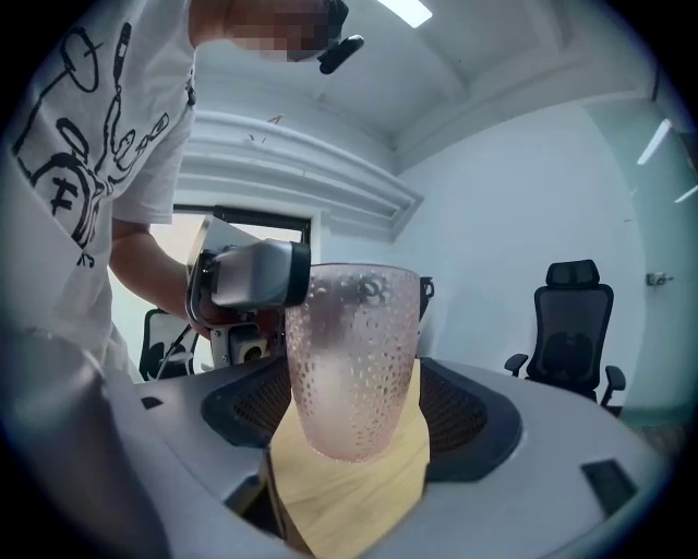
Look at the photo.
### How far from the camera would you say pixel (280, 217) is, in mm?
Pixel (280, 217) sits 1566 millimeters from the camera.

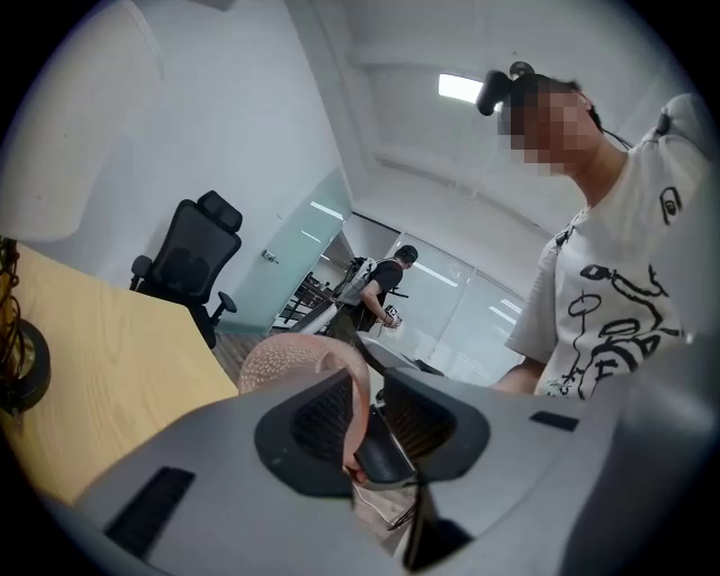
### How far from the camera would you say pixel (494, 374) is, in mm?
Pixel (494, 374) sits 1681 millimeters from the camera.

